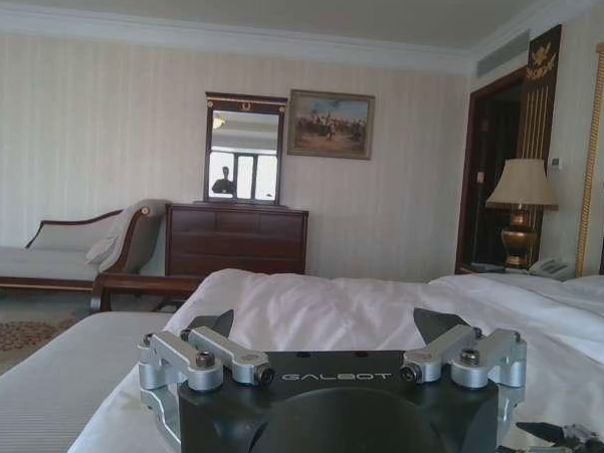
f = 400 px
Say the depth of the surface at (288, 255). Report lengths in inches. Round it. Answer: 131 in
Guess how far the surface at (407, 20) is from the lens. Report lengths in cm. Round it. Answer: 327 cm
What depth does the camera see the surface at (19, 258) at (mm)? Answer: 3042 mm
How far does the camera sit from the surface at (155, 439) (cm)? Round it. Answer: 52 cm
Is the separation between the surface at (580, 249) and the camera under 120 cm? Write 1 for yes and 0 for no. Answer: 0
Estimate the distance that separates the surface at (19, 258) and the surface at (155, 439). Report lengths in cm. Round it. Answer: 320 cm
